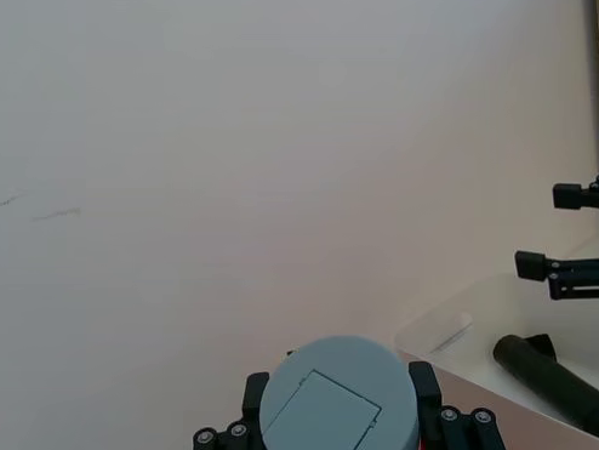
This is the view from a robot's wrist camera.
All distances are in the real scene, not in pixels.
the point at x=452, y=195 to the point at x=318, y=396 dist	56 centimetres
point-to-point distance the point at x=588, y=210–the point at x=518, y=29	36 centimetres
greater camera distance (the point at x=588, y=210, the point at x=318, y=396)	the point at x=588, y=210
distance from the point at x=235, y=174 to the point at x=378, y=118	20 centimetres
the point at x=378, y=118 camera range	59 centimetres
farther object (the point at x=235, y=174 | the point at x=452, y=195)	the point at x=452, y=195
